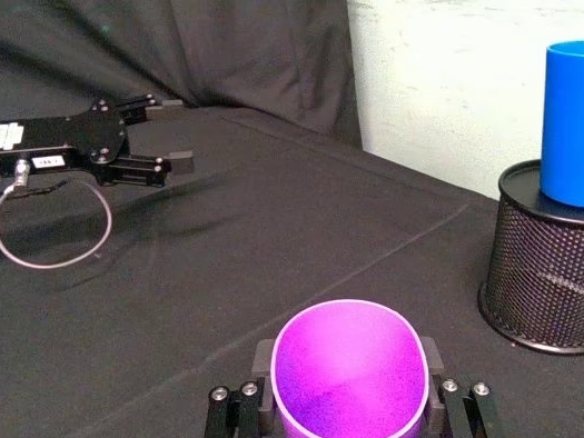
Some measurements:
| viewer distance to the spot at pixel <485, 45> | 672 mm |
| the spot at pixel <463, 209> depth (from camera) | 428 mm |
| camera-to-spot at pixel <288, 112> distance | 836 mm |
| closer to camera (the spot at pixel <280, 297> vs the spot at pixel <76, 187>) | The spot at pixel <280, 297> |
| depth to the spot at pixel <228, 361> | 290 mm |
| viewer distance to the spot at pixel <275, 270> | 373 mm |
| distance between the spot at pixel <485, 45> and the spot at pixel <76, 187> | 633 mm |
